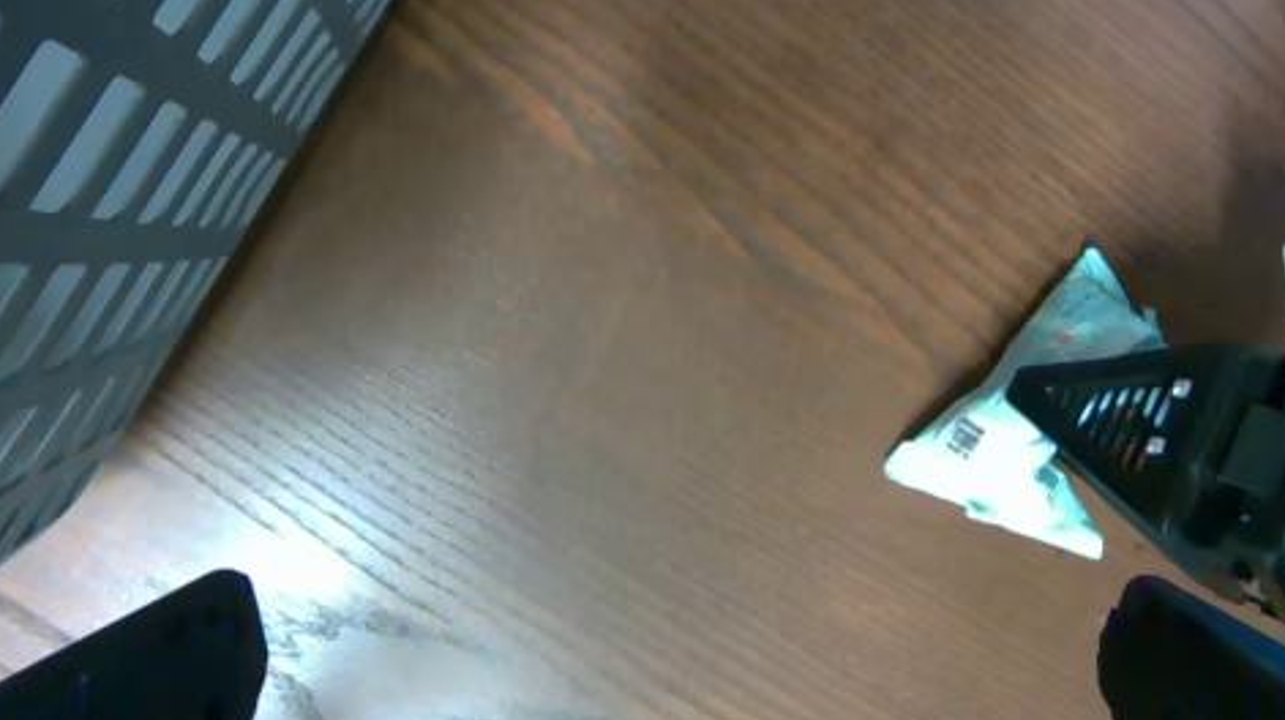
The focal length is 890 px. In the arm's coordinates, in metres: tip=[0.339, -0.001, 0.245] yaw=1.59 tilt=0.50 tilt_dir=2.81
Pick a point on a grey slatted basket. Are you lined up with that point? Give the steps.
Grey slatted basket: pixel (50, 143)
Spot straight below the gripper: (551, 403)
Error right in the picture ≈ -0.091 m
Error up in the picture ≈ 0.060 m
Picture right, in the arm's axes = (cos(yaw), sin(yaw)) = (cos(1.59), sin(1.59)) = (-0.019, 1.000)
Picture up, in the arm's axes = (-sin(yaw), cos(yaw)) = (-1.000, -0.019)
Move = error right × picture right + error up × picture up = -0.091 × (-0.019, 1.000) + 0.060 × (-1.000, -0.019) = (-0.058, -0.092) m
Target = tip + move = (0.339, -0.001) + (-0.058, -0.092) = (0.281, -0.093) m
Distance to move = √((-0.058)² + (-0.092)²) = 0.109 m
Lined up (within 0.02 m)? 0.109 ≥ 0.02, so no
